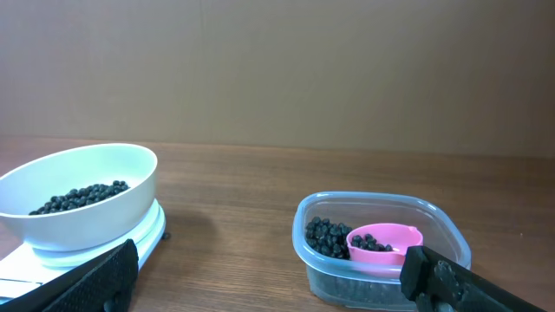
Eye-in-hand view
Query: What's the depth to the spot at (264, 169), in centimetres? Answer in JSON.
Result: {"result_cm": 54.4}
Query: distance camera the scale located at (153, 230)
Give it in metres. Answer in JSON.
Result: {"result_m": 0.350}
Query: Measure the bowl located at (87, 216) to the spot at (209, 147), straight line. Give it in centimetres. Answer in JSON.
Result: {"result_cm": 37.8}
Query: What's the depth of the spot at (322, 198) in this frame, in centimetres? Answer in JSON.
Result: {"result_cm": 33.0}
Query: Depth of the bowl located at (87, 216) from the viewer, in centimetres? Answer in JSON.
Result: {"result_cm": 26.5}
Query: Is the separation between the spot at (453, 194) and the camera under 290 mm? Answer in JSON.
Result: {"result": false}
